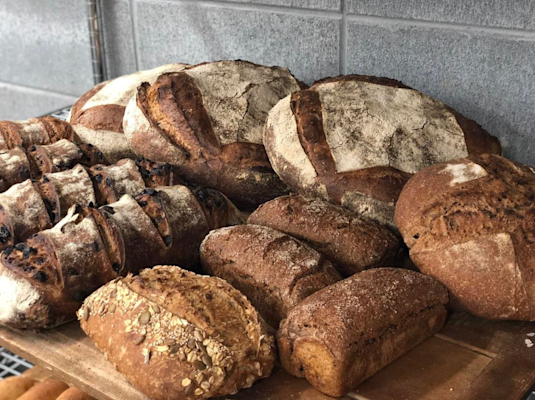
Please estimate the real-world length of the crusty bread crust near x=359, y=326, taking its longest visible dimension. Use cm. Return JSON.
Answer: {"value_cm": 18.0}
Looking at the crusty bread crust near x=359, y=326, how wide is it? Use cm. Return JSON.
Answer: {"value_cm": 9.6}
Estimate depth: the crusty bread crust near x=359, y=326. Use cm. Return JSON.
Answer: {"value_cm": 98.9}
